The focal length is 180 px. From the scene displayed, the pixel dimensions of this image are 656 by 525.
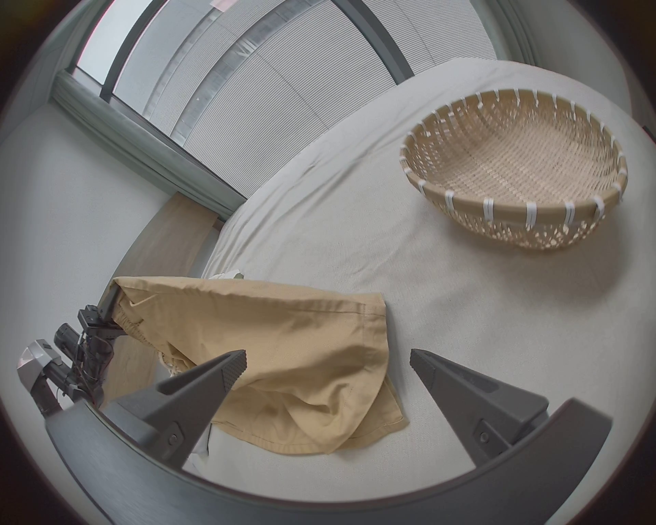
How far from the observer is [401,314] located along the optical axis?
0.585ft

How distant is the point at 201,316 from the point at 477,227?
0.307 meters

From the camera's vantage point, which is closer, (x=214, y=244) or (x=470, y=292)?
(x=470, y=292)

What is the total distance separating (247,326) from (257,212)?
27.83 inches

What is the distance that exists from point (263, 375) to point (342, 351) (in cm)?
8.8

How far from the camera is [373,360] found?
0.132m

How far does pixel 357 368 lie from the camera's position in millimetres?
136

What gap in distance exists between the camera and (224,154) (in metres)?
1.019

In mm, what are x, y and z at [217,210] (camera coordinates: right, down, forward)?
(-860, -413, 1226)

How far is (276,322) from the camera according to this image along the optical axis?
174 millimetres

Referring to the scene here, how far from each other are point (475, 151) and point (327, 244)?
29.6 cm

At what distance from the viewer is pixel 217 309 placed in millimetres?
182

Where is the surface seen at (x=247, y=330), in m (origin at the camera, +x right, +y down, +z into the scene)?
(-0.089, 0.075, 0.181)

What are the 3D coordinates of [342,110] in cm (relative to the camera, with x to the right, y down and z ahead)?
(9.5, -93.8, 88.1)

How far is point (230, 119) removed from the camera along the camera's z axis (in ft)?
2.783

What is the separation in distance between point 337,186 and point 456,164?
0.865ft

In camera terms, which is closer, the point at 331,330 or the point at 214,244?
the point at 331,330

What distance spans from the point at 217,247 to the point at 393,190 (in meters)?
1.093

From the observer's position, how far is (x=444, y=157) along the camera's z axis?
209mm

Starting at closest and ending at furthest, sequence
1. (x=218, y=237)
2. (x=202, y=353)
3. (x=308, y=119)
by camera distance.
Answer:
1. (x=202, y=353)
2. (x=308, y=119)
3. (x=218, y=237)

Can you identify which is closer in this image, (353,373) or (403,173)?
(353,373)

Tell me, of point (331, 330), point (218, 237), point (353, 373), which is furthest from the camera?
point (218, 237)

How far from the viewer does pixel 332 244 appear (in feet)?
1.024
